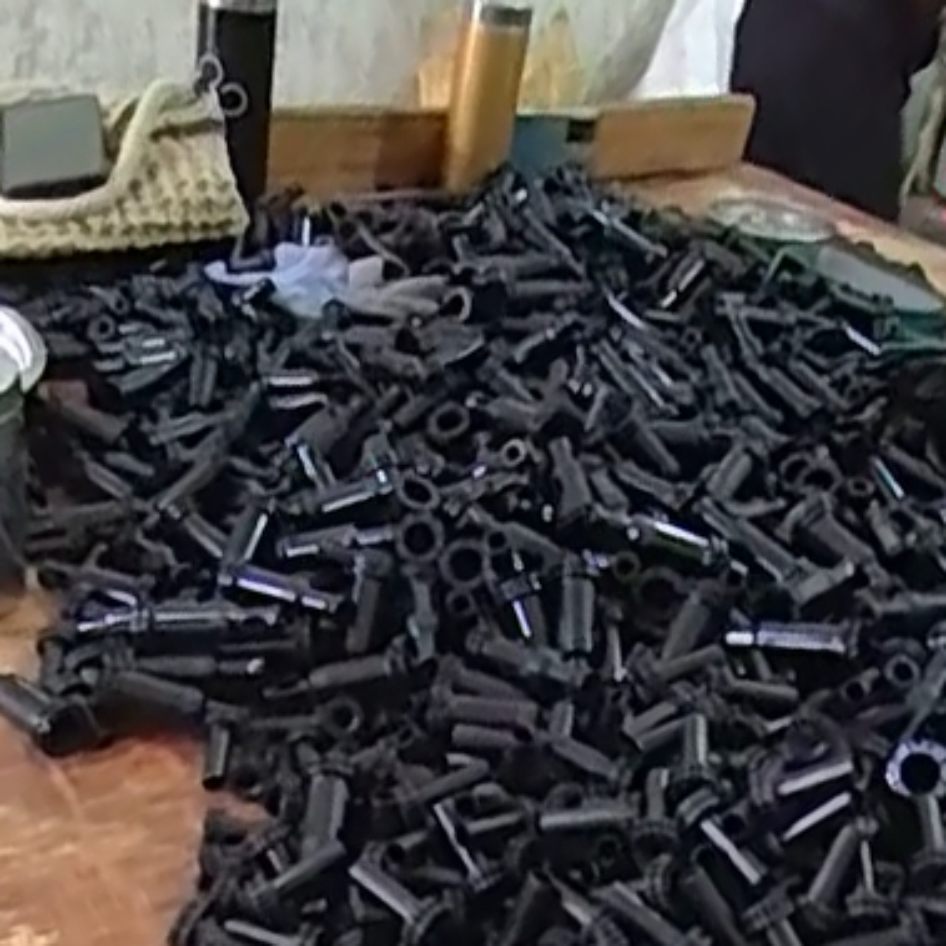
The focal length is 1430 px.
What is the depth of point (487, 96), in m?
1.331
